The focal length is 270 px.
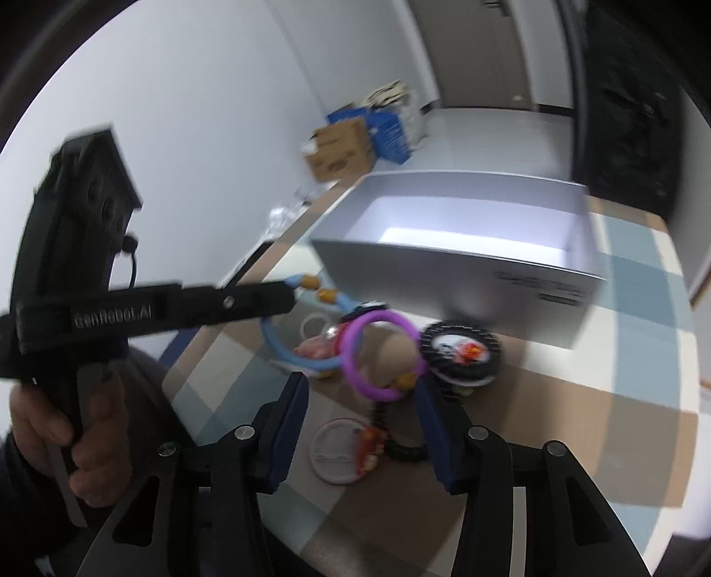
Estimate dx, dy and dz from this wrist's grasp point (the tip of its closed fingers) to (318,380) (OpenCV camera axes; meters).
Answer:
(-0.032, 0.014, 0.055)

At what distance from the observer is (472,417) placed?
0.135m

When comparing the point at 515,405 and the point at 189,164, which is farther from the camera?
the point at 189,164

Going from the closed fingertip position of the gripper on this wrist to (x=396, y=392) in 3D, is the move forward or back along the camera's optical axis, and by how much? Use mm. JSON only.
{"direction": "forward", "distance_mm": 21}

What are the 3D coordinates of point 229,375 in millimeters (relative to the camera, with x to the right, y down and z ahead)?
(-116, 58, 213)

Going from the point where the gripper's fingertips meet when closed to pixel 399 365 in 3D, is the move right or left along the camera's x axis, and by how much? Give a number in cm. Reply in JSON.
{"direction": "right", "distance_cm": 2.2}

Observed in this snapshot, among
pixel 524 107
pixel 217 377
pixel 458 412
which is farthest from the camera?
pixel 524 107

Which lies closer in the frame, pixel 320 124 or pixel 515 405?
pixel 515 405

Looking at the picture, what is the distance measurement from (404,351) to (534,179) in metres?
0.160

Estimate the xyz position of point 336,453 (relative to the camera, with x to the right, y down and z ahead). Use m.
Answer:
(-0.016, 0.087, 0.147)

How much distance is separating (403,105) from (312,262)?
1.357 metres

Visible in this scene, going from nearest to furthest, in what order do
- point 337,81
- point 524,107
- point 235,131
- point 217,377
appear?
point 217,377 < point 235,131 < point 337,81 < point 524,107

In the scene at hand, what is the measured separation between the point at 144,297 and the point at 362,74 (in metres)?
1.804

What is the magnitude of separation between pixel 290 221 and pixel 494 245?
3.217 ft

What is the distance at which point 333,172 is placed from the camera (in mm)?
1079

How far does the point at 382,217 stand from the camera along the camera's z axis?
260 mm

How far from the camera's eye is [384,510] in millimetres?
117

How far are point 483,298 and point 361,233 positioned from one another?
0.440ft

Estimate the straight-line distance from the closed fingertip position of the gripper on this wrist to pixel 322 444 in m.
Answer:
0.058

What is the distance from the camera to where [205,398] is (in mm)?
205

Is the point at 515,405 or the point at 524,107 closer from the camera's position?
the point at 515,405

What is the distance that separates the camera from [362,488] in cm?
12.8

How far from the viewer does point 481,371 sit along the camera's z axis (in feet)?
0.434

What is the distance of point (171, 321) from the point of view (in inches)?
3.76

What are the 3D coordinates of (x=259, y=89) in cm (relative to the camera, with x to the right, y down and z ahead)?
(-43.3, -90.8, 80.7)

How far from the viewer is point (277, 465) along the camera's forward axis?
0.067 m

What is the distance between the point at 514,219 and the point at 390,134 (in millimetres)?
1228
